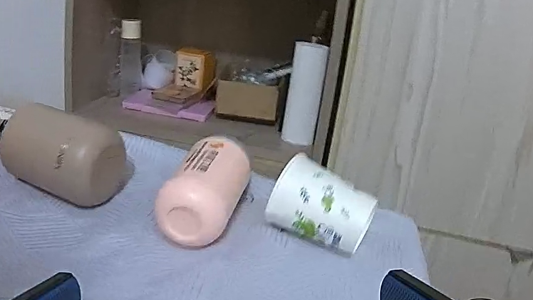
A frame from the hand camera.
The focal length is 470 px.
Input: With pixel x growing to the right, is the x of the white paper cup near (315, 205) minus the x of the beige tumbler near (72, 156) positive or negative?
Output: positive
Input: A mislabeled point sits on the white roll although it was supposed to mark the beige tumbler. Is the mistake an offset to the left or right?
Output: right
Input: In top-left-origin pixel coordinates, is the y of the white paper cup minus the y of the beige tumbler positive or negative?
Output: positive
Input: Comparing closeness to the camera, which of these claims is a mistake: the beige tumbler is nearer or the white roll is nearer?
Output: the white roll is nearer
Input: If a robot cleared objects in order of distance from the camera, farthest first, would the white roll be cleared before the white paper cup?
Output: yes
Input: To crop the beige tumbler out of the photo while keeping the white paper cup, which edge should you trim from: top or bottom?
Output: top
